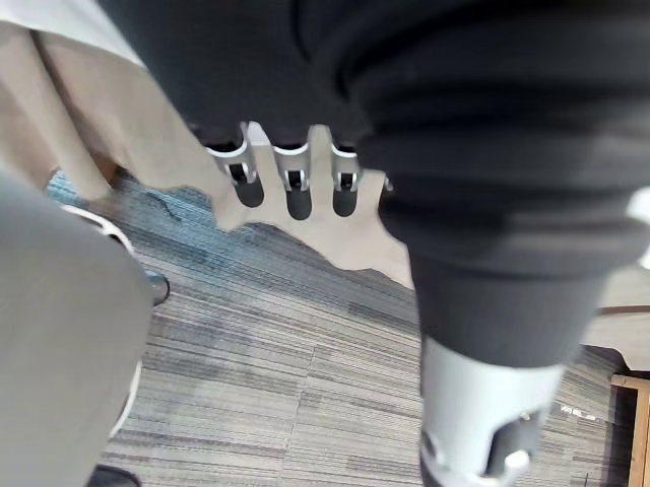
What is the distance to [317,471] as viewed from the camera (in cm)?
59.9

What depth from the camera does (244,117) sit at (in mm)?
87

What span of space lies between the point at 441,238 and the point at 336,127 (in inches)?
1.78

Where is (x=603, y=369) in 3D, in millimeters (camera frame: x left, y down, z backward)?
(-908, 389, -1029)

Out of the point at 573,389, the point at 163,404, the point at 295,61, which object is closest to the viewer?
the point at 295,61

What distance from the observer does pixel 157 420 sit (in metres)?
0.487

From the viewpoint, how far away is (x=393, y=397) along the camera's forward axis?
682 millimetres

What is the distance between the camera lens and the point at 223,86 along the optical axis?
2.99 inches

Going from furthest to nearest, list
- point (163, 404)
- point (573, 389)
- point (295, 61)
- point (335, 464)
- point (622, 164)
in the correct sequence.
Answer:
point (573, 389), point (335, 464), point (163, 404), point (295, 61), point (622, 164)

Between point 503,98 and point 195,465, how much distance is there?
25.43 inches

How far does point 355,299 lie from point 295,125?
0.585 metres

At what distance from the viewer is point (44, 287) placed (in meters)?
0.159

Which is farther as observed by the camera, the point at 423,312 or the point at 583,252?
the point at 423,312

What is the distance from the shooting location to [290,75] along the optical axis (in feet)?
0.215

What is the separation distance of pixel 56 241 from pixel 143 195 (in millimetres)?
366

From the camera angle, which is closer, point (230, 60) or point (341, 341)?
point (230, 60)

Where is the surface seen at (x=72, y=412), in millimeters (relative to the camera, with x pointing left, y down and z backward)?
(148, 90, -175)

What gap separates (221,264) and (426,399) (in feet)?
1.689

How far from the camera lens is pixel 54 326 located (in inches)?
6.45

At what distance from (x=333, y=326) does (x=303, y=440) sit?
221 millimetres

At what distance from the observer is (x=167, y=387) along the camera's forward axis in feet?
1.625

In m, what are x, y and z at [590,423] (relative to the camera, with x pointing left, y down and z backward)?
(-0.833, 0.549, -0.989)

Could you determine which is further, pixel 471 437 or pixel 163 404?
pixel 163 404
